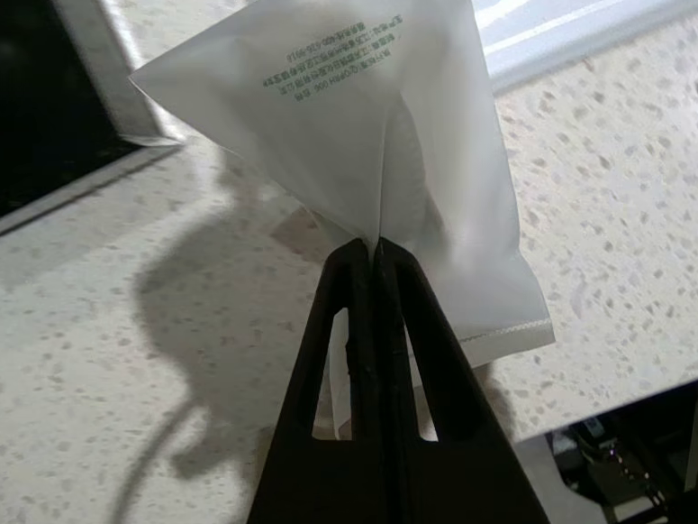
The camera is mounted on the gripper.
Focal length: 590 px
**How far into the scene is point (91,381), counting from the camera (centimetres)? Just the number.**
22.9

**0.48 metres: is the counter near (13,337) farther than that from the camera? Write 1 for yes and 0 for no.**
0

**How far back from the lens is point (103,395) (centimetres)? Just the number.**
23.1

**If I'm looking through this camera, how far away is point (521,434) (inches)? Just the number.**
9.3

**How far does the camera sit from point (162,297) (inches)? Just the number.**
8.9

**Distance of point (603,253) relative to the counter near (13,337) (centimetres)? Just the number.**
23.3

